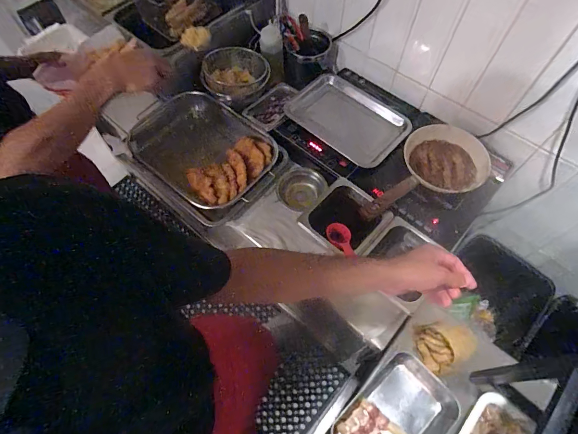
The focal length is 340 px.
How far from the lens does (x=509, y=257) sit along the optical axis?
114.0cm

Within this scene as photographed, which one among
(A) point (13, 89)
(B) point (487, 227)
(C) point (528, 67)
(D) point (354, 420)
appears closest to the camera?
(D) point (354, 420)

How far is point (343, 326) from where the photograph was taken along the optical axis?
0.763 metres

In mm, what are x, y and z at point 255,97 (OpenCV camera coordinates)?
(-98, -350, 1001)

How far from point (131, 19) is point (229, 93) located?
389 mm

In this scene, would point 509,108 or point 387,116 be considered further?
point 387,116

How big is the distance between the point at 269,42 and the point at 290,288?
80.5 centimetres

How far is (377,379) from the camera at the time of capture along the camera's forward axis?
2.301 feet

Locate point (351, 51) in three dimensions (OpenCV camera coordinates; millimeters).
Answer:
(182, -483, 998)

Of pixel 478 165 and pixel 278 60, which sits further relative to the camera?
pixel 278 60

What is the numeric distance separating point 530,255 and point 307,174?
0.776 m

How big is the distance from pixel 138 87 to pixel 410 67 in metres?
0.762

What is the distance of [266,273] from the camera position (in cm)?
51.7

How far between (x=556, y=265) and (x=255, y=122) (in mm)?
1010

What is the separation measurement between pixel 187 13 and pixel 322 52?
41.2cm

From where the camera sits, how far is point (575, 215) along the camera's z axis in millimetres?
905

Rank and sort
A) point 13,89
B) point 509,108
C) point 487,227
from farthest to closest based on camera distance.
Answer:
point 487,227 > point 13,89 > point 509,108

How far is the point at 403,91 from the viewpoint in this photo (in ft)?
3.234

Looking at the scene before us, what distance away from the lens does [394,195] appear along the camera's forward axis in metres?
0.820

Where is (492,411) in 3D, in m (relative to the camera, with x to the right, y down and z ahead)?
(0.384, 0.367, 0.646)

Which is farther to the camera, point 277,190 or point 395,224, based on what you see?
point 277,190

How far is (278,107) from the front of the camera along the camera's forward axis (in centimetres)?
100.6

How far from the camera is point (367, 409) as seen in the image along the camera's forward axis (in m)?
0.668
